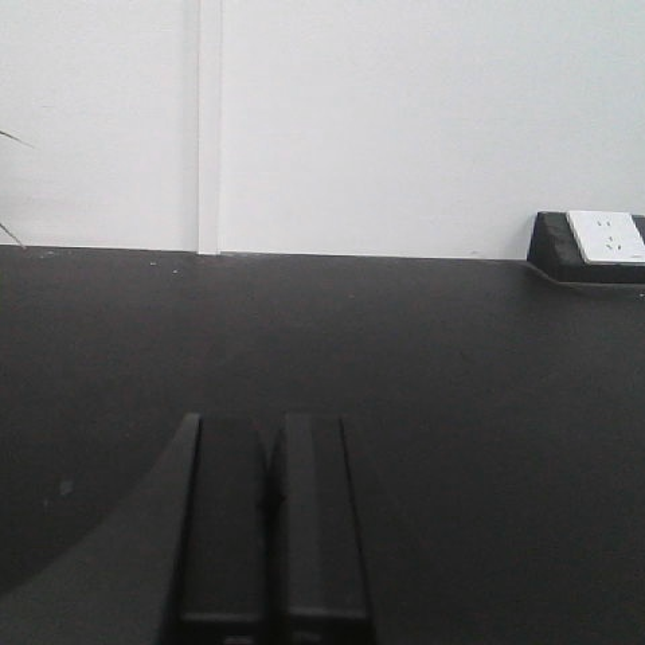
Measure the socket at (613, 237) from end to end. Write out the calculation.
Actual span ≈ 8.9 cm
Endpoints: (574, 237), (641, 237)
Span in the image = 641 − 574 = 67 px
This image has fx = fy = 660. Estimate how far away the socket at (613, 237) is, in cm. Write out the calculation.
Distance from the camera = focal length × actual span ÷ span in the image = 660 × 8.9 ÷ 67 = 87.7 cm
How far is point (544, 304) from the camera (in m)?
0.74
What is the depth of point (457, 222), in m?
0.88
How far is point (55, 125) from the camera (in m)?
0.79
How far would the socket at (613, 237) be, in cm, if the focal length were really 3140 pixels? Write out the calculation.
Distance from the camera = focal length × actual span ÷ span in the image = 3140 × 8.9 ÷ 67 = 417.1 cm
